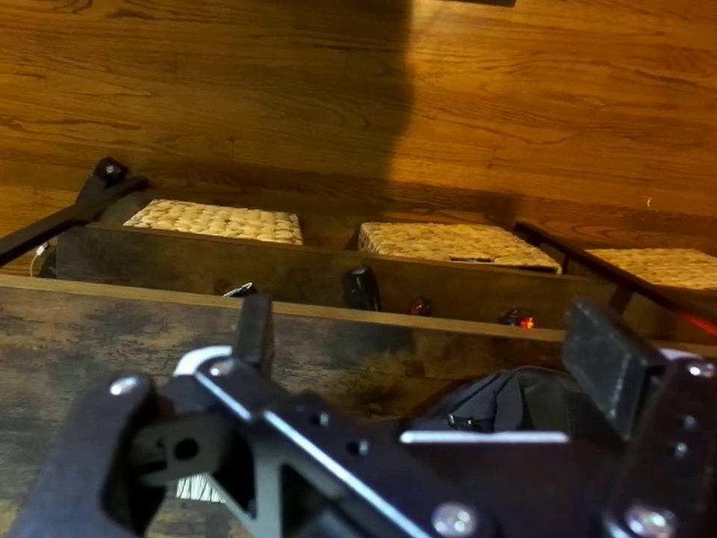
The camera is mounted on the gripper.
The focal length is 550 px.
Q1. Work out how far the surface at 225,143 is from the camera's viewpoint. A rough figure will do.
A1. Approximately 47 inches

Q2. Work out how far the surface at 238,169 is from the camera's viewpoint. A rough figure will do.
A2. Approximately 48 inches

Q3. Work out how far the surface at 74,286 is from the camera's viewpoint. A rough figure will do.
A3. Approximately 19 inches

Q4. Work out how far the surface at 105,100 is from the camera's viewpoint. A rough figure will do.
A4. Approximately 45 inches

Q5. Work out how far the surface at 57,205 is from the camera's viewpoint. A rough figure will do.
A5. Approximately 47 inches

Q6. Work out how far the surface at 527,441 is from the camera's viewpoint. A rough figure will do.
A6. Approximately 4 inches

